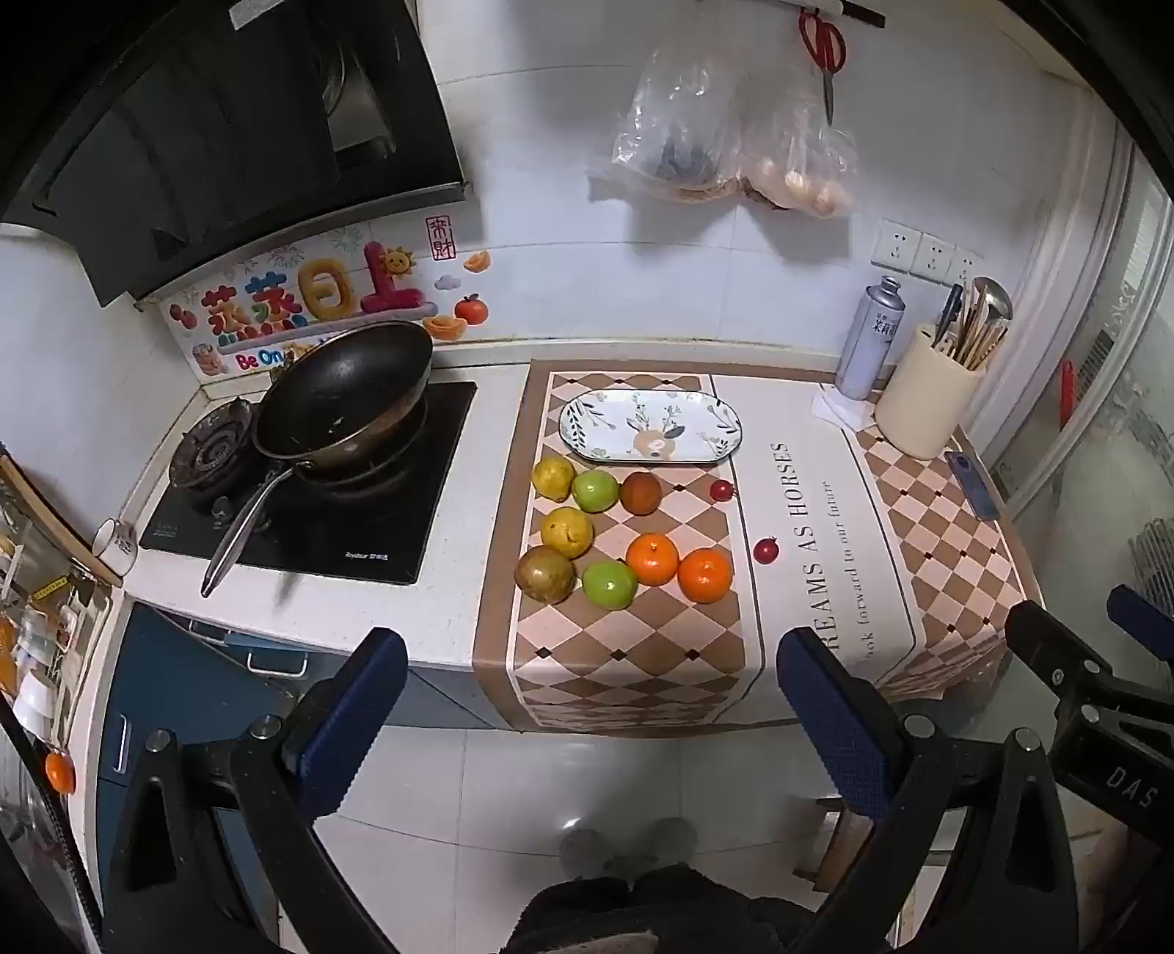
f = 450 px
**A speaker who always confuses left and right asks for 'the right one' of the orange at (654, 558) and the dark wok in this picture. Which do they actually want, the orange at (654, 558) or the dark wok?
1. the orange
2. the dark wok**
2. the dark wok

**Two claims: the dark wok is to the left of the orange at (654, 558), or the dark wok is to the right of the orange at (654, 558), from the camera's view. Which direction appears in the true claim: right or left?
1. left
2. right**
1. left

